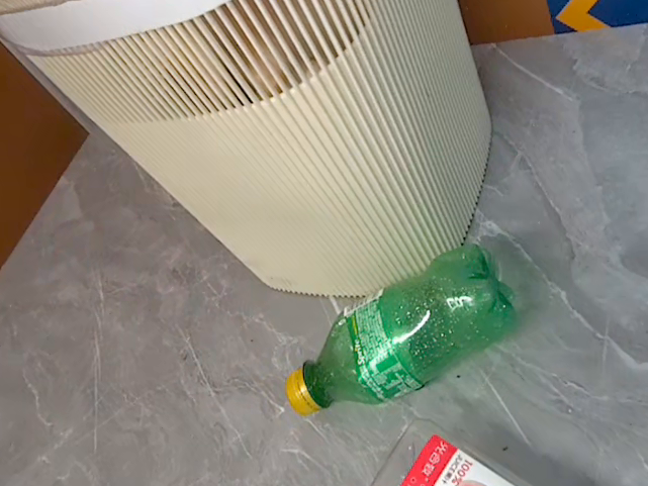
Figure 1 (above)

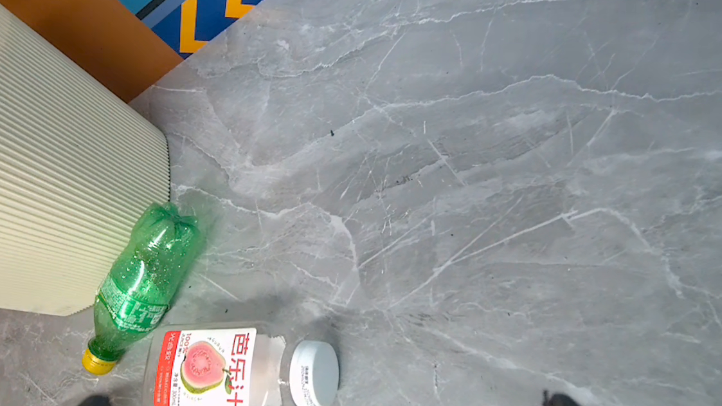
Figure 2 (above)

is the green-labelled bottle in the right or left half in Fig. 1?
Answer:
right
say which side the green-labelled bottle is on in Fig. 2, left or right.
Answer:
left
